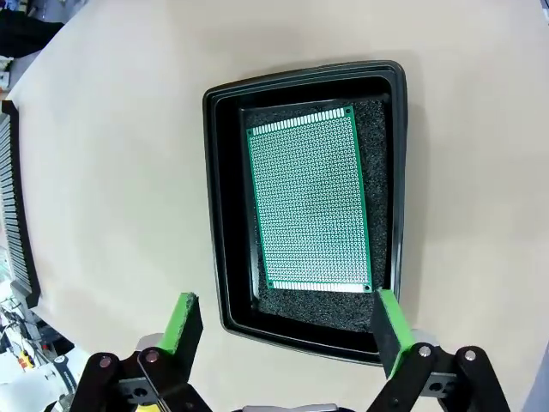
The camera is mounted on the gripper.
Depth to the tray at (219, 215), please. Reply in plain English.
From the viewpoint of this photo, the tray at (219, 215) is 22.5 centimetres away.
Tell me the distance between pixel (326, 178) and the tray at (219, 215). Reply in plain English.
The direct distance between pixel (326, 178) and the tray at (219, 215) works out to 8.3 centimetres.
Tell me the depth offset from pixel (121, 385) to pixel (430, 330). Reply in plain English.
From the viewpoint, pixel (430, 330) is farther than pixel (121, 385) by approximately 10.8 centimetres.
Any idea how far pixel (228, 16) is from pixel (125, 279)? Reply in plain English.
distance from pixel (228, 16) to pixel (125, 279) is roughly 32.0 centimetres
Tell me if pixel (253, 205) is farther away than pixel (125, 279). (yes/no)
no
Pixel (228, 16) — depth? Reply in plain English.
The distance between the lens and pixel (228, 16) is 22.4 centimetres.
